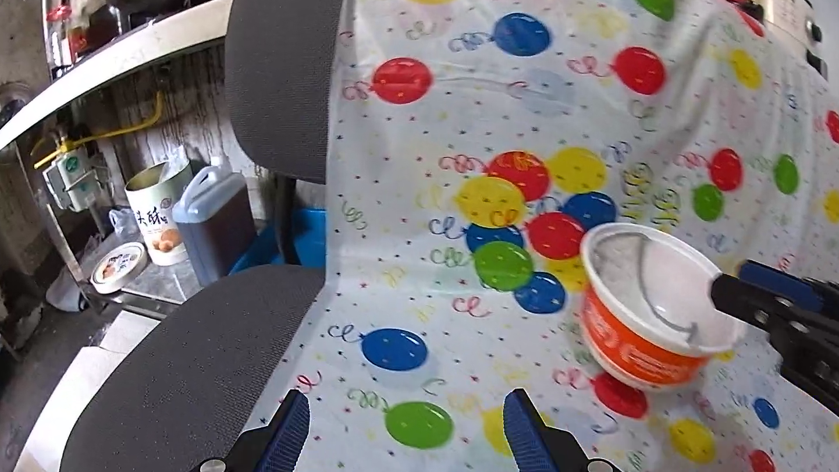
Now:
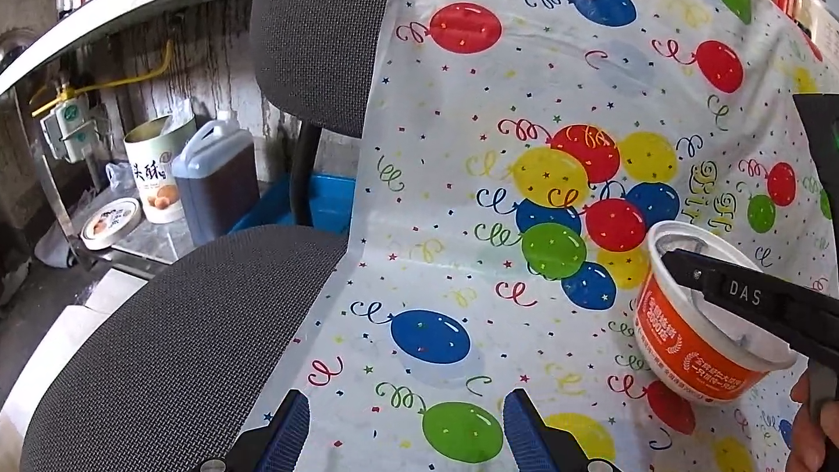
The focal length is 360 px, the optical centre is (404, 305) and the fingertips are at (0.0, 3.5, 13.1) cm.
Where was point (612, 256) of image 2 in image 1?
[558, 264]
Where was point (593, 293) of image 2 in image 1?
[543, 299]
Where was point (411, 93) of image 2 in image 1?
[362, 145]
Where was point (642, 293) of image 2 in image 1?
[584, 295]
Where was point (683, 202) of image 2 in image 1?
[619, 205]
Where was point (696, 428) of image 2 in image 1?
[647, 412]
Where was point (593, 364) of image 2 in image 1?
[540, 361]
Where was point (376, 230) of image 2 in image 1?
[347, 264]
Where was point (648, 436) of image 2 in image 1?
[592, 422]
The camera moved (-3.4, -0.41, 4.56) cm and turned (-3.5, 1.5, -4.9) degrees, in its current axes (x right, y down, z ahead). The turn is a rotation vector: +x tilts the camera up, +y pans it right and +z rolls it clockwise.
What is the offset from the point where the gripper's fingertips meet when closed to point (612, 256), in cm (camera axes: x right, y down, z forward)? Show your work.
In image 1: (558, 264)
Lens distortion: too large to triangulate
Depth by eye ≈ 24.8 cm
Right of the camera ≈ 16.4 cm
Down from the camera ≈ -3.9 cm
Offset = (right, down, depth) - fingertips = (16.4, -3.9, 24.8) - (0.0, 3.5, 13.1) = (16.4, -7.4, 11.7) cm
Is that point where the fingertips would close? no
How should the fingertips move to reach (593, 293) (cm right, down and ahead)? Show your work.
In image 1: (543, 299)
Lens distortion: too large to triangulate
Depth by eye ≈ 25.6 cm
Right of the camera ≈ 14.9 cm
Down from the camera ≈ -1.0 cm
Offset = (right, down, depth) - fingertips = (14.9, -1.0, 25.6) - (0.0, 3.5, 13.1) = (14.9, -4.5, 12.5) cm
Is that point where the fingertips would close? no
